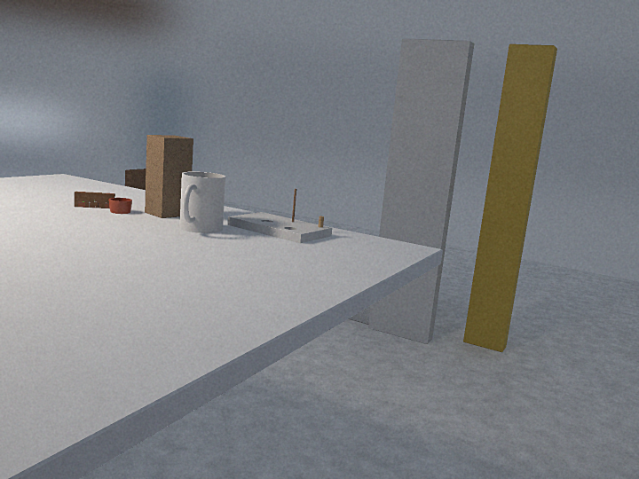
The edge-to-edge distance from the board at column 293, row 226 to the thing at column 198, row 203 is 0.026 metres.
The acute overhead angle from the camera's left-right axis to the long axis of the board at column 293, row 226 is 35°.
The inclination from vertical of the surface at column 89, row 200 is 0°.
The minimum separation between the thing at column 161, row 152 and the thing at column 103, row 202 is 0.065 metres.
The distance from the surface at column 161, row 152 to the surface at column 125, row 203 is 0.127 metres.
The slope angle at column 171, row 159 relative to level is 90°.
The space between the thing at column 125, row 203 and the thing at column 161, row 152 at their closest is 0.024 metres.
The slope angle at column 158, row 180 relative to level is 90°.
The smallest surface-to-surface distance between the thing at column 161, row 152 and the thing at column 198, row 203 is 0.063 metres.
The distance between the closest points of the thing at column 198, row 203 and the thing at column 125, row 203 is 0.133 metres.
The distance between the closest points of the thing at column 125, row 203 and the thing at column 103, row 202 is 0.011 metres.
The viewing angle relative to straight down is 77°.
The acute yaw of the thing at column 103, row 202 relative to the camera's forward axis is 76°.
